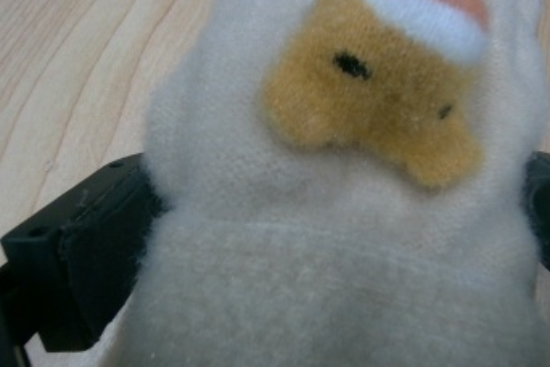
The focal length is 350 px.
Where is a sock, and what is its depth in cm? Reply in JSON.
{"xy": [336, 166], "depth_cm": 6.5}
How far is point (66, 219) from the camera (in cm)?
5.8
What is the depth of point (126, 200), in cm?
6.9
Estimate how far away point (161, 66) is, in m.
0.115
